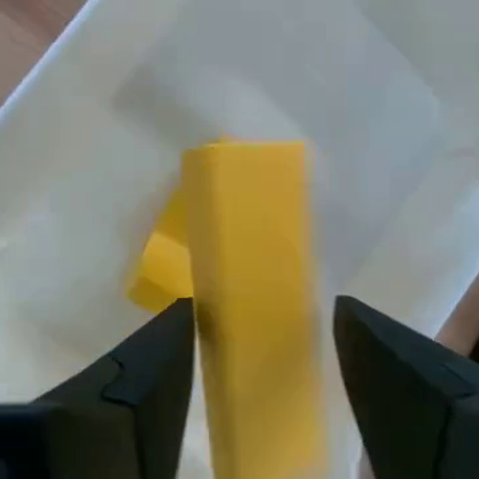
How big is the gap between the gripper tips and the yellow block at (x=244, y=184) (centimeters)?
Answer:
4 centimeters
